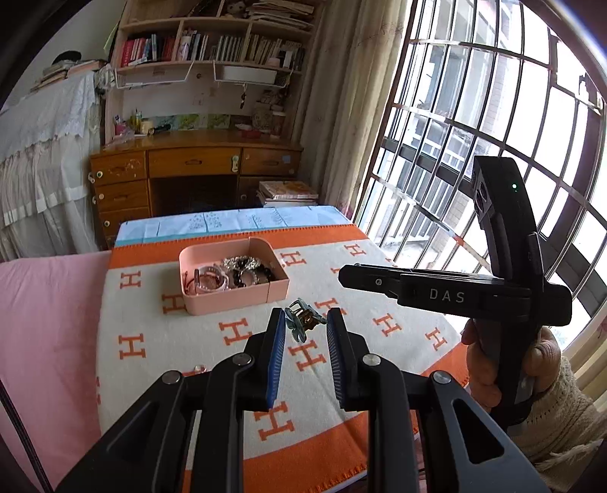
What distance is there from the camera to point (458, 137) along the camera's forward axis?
64.2 cm

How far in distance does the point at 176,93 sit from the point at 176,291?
1.486 meters

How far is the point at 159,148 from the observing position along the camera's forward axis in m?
0.891

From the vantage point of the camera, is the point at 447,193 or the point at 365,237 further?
the point at 447,193

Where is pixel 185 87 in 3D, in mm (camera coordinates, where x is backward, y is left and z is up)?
(-1099, 771, 1121)

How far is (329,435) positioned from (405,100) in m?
1.214

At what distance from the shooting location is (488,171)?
0.102 m

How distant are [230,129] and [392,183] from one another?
1113 millimetres

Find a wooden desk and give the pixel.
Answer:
(197,167)

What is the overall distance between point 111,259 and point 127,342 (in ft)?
0.724

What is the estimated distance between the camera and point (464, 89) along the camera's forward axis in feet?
1.782

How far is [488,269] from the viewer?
598mm

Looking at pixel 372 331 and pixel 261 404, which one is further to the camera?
pixel 372 331

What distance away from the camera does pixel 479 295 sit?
3.65 inches

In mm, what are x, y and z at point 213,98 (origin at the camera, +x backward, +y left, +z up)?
(-1233, 604, 1073)

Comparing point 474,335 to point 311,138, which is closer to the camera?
point 474,335

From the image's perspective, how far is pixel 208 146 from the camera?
998 mm

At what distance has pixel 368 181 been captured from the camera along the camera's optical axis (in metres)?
1.117

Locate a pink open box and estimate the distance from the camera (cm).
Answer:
(197,303), 32.9 cm

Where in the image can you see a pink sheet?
(45, 322)

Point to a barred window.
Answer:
(474,114)
